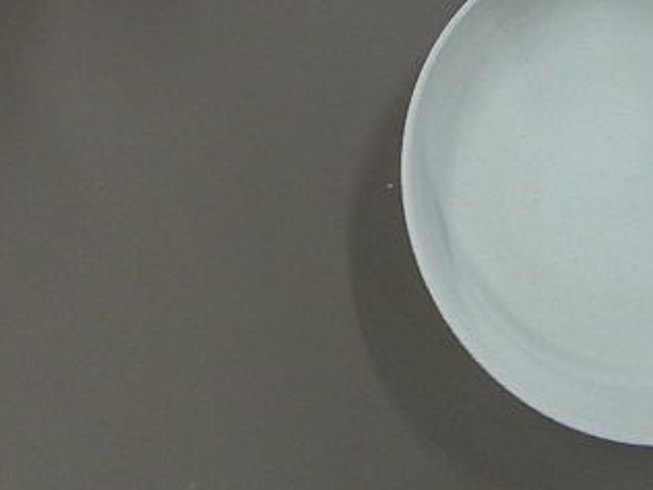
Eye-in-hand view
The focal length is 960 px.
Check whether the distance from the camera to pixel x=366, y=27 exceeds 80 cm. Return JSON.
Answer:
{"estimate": false}
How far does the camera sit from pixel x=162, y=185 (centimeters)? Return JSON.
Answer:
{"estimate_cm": 37.2}
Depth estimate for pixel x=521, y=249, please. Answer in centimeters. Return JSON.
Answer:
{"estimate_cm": 37.9}
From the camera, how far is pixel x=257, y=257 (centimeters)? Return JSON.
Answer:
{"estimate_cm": 37.3}
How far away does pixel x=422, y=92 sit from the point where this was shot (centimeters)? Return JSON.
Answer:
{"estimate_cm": 36.0}
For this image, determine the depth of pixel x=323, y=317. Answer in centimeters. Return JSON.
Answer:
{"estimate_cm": 37.4}
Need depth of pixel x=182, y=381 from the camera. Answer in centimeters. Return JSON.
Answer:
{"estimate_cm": 36.8}
